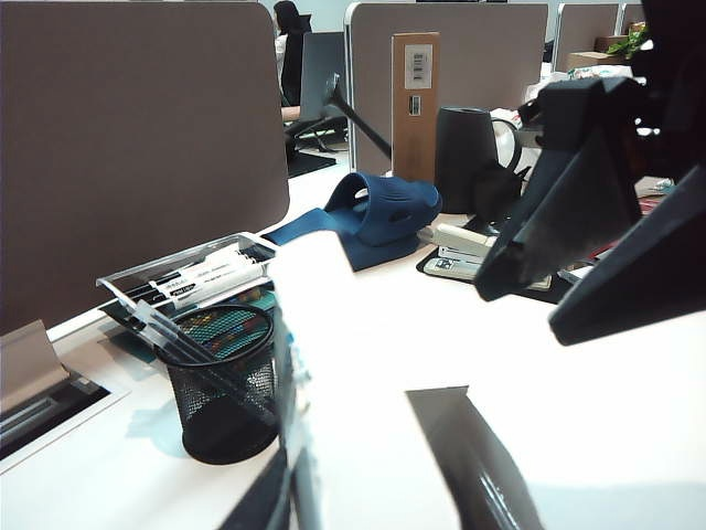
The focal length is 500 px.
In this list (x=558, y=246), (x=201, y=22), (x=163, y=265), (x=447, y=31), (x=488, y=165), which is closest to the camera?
(x=558, y=246)

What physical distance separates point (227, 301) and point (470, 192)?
505 mm

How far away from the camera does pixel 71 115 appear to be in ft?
1.70

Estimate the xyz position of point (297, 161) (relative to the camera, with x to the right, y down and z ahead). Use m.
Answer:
(-0.163, -0.262, 1.254)

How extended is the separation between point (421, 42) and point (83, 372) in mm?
612

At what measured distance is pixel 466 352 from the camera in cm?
52.1

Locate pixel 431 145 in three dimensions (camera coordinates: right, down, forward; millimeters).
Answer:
(110, -193, 796)

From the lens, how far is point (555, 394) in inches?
18.01

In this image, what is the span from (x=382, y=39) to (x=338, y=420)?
0.95 metres

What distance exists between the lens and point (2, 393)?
0.48 metres

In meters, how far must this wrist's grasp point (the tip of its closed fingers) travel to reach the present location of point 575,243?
0.13

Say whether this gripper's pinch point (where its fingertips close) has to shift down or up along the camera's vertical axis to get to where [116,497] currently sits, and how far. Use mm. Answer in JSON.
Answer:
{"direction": "down", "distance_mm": 135}

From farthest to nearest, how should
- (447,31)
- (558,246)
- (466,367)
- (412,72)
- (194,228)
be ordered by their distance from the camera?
(447,31) > (412,72) > (194,228) > (466,367) > (558,246)

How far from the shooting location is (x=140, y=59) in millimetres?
564

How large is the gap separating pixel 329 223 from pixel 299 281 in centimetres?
54.8

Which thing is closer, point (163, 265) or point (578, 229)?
point (578, 229)

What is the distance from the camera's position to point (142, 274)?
1.773 feet

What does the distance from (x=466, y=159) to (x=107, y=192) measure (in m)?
0.56

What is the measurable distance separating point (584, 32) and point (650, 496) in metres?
2.23

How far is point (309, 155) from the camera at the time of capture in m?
1.31

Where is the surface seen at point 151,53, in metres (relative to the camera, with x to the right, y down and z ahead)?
(-0.240, -0.242, 0.574)

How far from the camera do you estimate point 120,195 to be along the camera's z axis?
581mm

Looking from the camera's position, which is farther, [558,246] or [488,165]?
[488,165]

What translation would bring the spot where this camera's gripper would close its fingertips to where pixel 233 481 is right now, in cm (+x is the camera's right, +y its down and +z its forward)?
(-8.9, 12.7, 29.0)

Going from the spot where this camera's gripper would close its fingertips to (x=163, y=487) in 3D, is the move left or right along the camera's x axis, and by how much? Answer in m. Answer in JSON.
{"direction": "left", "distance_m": 0.142}

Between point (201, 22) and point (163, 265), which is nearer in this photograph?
point (163, 265)

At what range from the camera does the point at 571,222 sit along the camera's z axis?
0.577ft
